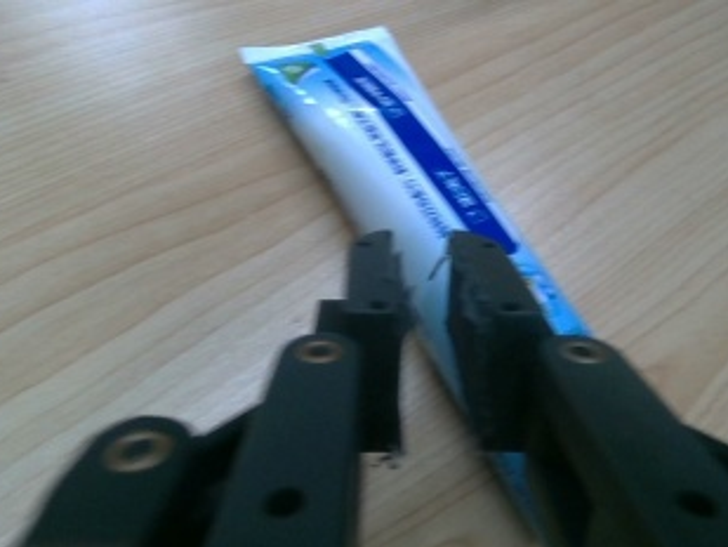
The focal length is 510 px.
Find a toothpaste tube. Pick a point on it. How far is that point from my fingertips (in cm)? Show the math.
Where the fingertips would meet: at (434, 292), depth ≈ 11.2 cm
Toothpaste tube: at (342, 86), depth ≈ 17.2 cm
Ahead = object depth - fingertip depth = 17.2 - 11.2 = 6.0 cm
Right of the fingertips ≈ -2.5 cm
Down from the fingertips ≈ -6.8 cm
Straight-line distance = sqrt(ahead^2 + right^2 + down^2) = sqrt(6.0^2 + (-2.5)^2 + (-6.8)^2) = 9.4 cm
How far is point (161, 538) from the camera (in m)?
0.053
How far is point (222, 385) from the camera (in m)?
0.140
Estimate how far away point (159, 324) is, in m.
0.145
